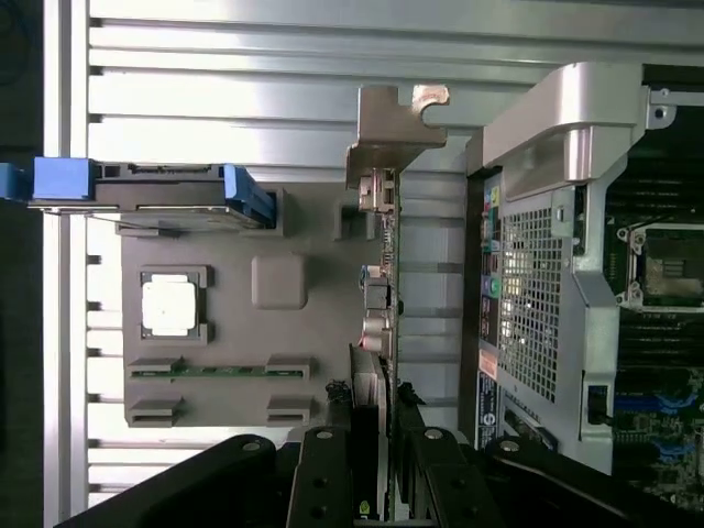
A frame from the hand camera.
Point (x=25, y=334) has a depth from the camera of 1.293m.
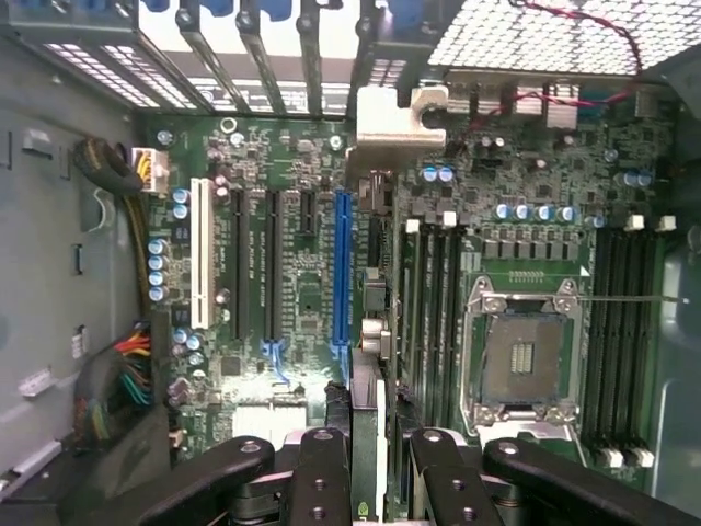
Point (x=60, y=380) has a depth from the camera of 0.186m.
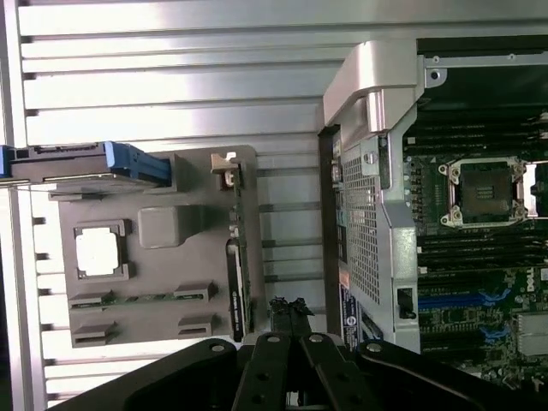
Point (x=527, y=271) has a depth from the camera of 0.371m.
